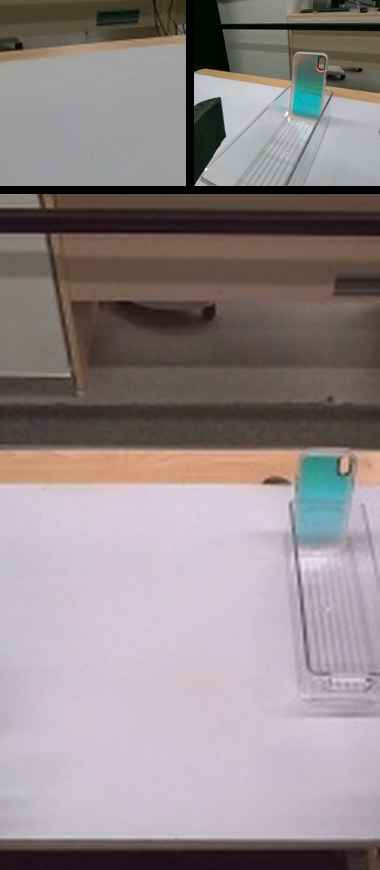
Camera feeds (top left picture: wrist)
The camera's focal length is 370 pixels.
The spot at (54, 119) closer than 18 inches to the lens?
yes
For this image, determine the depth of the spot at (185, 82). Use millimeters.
Around 425 millimeters.
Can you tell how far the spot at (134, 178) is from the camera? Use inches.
Around 10.2 inches.
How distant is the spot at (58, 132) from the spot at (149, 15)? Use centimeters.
Roughly 153.9 centimeters in a straight line.
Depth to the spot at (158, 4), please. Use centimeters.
Around 175.6 centimeters.
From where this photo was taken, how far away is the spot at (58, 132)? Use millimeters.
Estimated at 312 millimeters.
